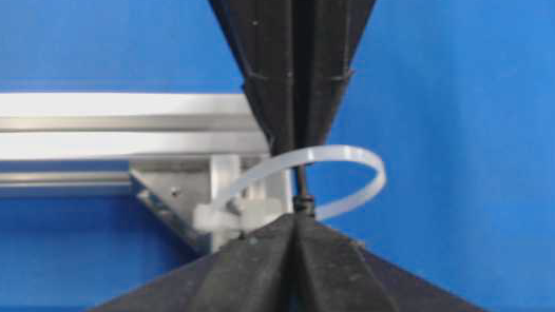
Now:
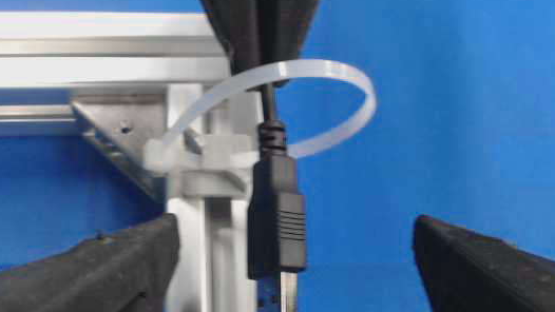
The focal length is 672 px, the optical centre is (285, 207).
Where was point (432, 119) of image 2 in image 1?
[433, 182]
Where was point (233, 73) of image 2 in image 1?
[273, 154]
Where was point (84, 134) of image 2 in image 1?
[138, 195]
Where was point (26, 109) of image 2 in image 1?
[88, 174]
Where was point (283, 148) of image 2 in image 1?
[312, 215]
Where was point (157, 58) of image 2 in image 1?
[201, 133]
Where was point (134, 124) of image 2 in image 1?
[183, 189]
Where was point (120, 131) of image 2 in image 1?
[171, 194]
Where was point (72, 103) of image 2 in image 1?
[130, 171]
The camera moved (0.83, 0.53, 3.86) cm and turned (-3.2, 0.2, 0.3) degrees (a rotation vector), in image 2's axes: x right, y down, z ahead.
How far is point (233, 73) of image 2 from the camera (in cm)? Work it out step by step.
Same point in image 1: (273, 154)
Lens distortion: small
Corrected for the turn = (273, 154) rotated by (3.2, -0.2, -0.3) degrees = (270, 116)
Disparity in y = 116 - 73 = 43 px
Pixels from centre = 116 - 207 = -91 px
Depth = (focal length * move down - pixels from centre * move ahead) / disparity = (672 * 0.53 - (-91) * 3.86) / 43 = (356.16 - (-351.26)) / 43 = 707.42 / 43 = 16.5 cm
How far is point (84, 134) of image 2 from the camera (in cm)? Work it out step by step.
Same point in image 1: (138, 195)
Lens distortion: small
Corrected for the turn = (138, 195) rotated by (3.2, -0.2, -0.3) degrees = (135, 158)
Disparity in x = 135 - 84 = 51 px
Pixels from centre = 135 - 285 = -150 px
Depth = (focal length * move right - pixels from centre * move ahead) / disparity = (672 * 0.83 - (-150) * 3.86) / 51 = (557.76 - (-579)) / 51 = 1136.76 / 51 = 22.3 cm
